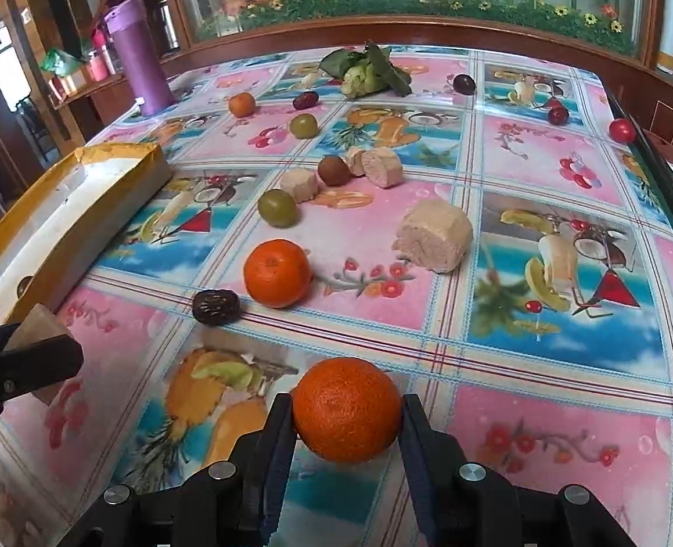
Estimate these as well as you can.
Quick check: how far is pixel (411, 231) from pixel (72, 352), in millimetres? Straight line: 169 mm.
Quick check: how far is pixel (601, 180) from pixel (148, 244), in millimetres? Straight line: 374 mm.
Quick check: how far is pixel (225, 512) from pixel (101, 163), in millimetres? Straight line: 419 mm.
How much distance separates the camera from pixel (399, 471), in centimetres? It's about 12.4 cm away.
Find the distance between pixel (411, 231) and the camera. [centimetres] The depth is 17.9 cm.
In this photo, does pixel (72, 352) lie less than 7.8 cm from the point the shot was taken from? nope
